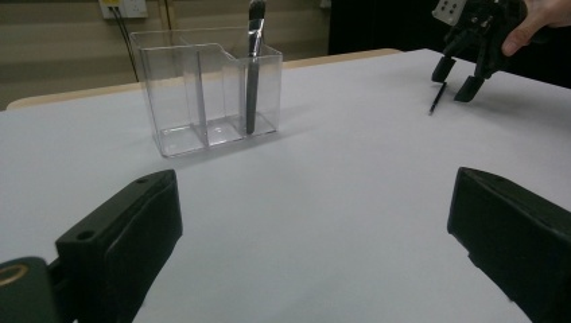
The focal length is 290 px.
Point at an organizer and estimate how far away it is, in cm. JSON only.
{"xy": [195, 63], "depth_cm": 24.0}
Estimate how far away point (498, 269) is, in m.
0.077
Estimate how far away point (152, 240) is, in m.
0.074
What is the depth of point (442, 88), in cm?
46.5
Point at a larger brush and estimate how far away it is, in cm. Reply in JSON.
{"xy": [256, 20], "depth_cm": 30.0}
